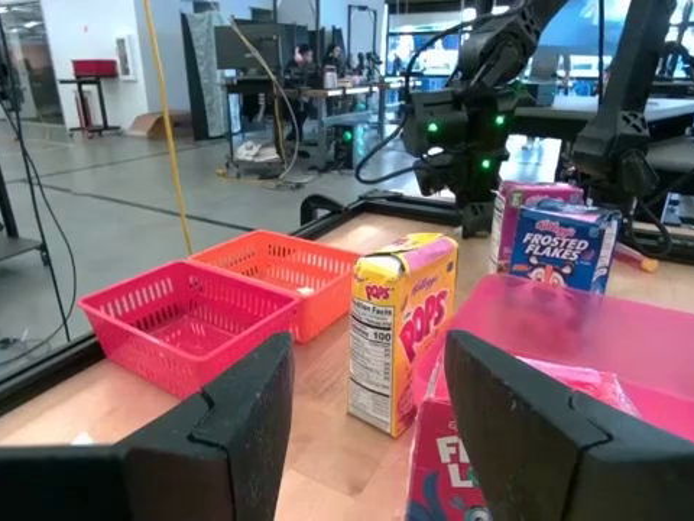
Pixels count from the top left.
Where along the depth axis is the surface at column 256, row 112, counting from the camera?
4.26 m
Where along the depth axis is the surface at column 279, row 258, counting from the camera?
0.52 m
Where along the depth axis is the surface at column 97, row 278, counting from the camera?
2.39 m
Where along the depth axis is the surface at column 367, row 284, counting from the camera?
0.28 m
Where along the depth axis is the surface at column 253, row 28, counting from the camera?
3.66 m
